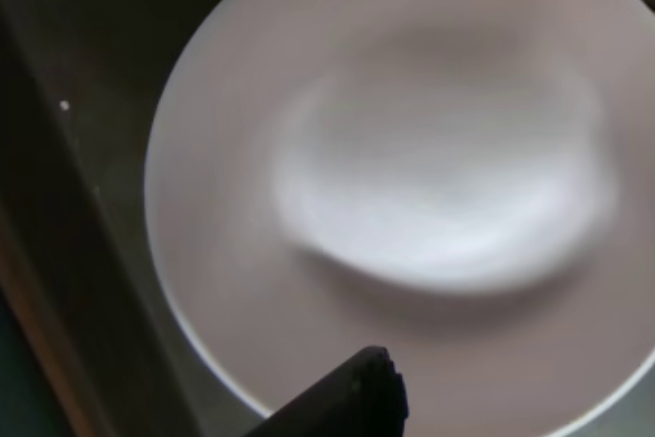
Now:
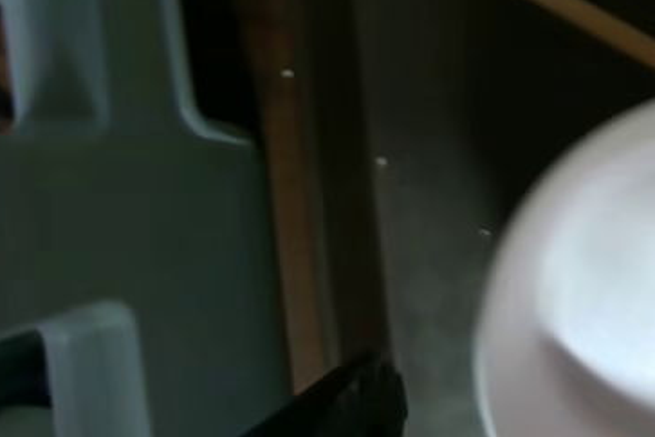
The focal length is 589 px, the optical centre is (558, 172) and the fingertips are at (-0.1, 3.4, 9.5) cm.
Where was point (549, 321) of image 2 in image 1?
[300, 230]
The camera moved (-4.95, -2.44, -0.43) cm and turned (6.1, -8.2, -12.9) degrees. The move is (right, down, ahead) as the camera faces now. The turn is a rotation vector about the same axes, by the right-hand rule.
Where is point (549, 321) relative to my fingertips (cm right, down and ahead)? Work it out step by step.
In image 1: (300, 230)
Lens distortion: small
Corrected for the turn = (300, 230) rotated by (-6.1, 8.2, 12.9) degrees = (380, 241)
Parallax in x = 380 - 549 = -169 px
Pixels from centre = 380 - 558 = -178 px
Depth = (focal length · move right - pixels from centre · move ahead) / parallax = (589 · (-4.95) - (-178) · (-0.43)) / (-169) = (-2915.55 - 76.54) / (-169) = -2992.09 / (-169) = 17.7 cm
Right of the camera = (x - centre x) · depth / focal length = (549 - 558) · 17.7 / 589 = -0.3 cm
Down from the camera = (y - centre y) · depth / focal length = (321 - 172) · 17.7 / 589 = 4.5 cm
Offset = (right, down, depth) - fingertips = (-0.3, 4.5, 17.7) - (-0.1, 3.4, 9.5) = (-0.2, 1.1, 8.2) cm
Is that point where the fingertips would close? no
